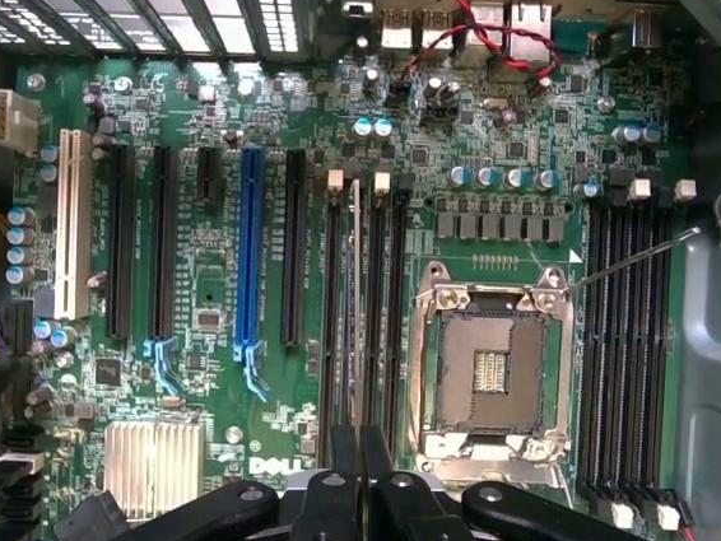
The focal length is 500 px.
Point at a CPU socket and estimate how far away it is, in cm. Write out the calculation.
Pixel: (491, 369)
Edges: (409, 372), (569, 380)
Apparent span = √((569 − 409)² + (380 − 372)²) = 160 px
True span ≈ 7.7 cm
Depth = focal length × true span / apparent span = 500 × 7.7 / 160 = 24.1 cm
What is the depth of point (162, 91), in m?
0.238
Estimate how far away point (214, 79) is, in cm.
23.8
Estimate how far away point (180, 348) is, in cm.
24.0
